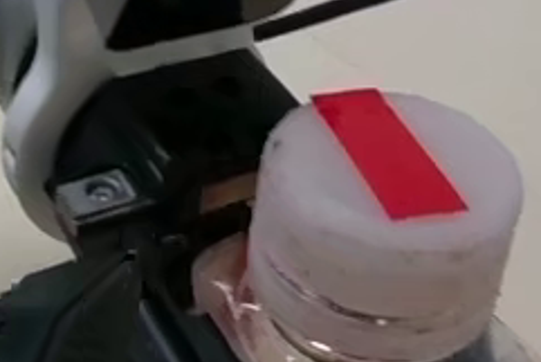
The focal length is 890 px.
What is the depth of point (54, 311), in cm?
7.9
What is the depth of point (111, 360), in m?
0.09
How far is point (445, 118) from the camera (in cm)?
15.1
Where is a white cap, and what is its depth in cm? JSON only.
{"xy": [360, 282], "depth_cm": 12.6}
